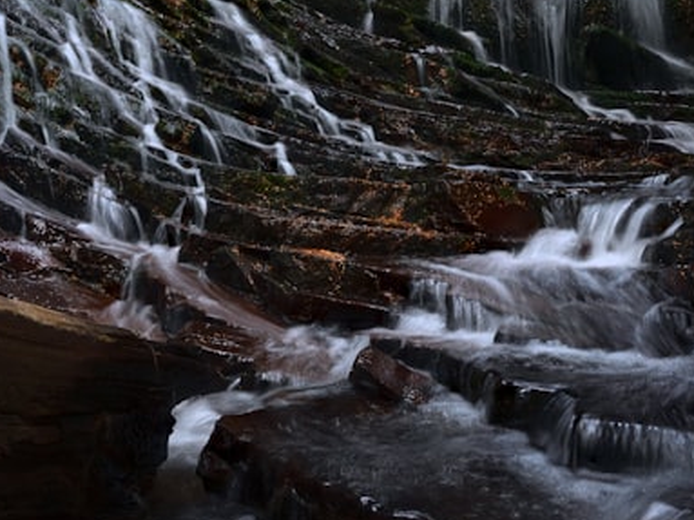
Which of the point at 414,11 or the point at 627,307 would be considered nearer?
the point at 627,307

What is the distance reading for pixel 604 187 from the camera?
8.38 meters

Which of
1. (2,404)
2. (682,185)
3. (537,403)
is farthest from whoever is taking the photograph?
(682,185)

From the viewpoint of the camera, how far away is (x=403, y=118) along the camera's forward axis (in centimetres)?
1013

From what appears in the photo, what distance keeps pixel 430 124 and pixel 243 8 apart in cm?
321

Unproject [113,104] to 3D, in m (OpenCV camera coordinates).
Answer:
(-2.46, -1.64, 8.82)

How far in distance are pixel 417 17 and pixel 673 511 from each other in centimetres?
987

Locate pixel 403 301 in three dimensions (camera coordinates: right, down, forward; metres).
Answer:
(0.41, 0.30, 6.70)

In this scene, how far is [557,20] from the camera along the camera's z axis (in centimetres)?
1278

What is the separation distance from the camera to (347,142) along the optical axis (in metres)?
9.43

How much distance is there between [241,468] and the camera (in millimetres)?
4414

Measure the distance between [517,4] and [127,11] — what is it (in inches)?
233

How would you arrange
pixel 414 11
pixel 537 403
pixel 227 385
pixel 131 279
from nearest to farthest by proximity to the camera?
pixel 537 403 < pixel 227 385 < pixel 131 279 < pixel 414 11

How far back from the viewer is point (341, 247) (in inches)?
288

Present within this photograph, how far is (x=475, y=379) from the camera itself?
5.26m

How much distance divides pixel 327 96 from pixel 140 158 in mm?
2866

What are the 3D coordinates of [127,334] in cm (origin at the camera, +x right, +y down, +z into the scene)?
(-101, 33, 392)

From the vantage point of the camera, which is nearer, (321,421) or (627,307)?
(321,421)

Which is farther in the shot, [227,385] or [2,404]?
[227,385]

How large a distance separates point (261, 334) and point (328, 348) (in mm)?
519

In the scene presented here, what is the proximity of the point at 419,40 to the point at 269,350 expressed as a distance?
7.23m

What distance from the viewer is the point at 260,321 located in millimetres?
6581

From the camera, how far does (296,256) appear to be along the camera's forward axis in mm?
7017
